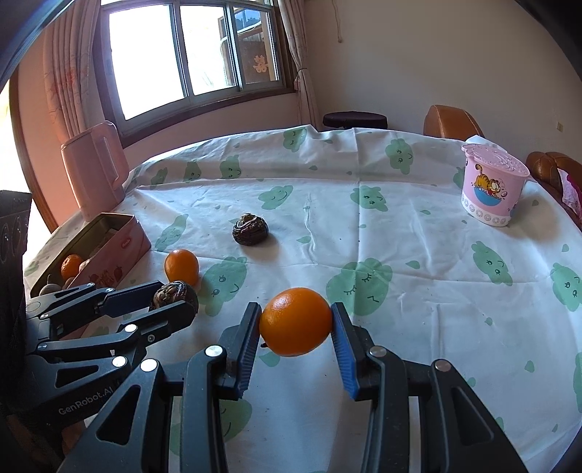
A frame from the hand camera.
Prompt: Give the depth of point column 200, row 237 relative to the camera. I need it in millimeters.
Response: 244 mm.

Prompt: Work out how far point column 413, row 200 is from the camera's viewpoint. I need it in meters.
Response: 0.253 m.

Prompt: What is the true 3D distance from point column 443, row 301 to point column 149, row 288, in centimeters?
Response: 23.0 cm.

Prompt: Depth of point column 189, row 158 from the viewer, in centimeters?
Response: 39.1 cm.

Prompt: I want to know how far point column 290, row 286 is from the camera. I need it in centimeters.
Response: 17.6 cm.

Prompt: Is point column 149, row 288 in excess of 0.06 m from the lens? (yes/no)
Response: Yes.

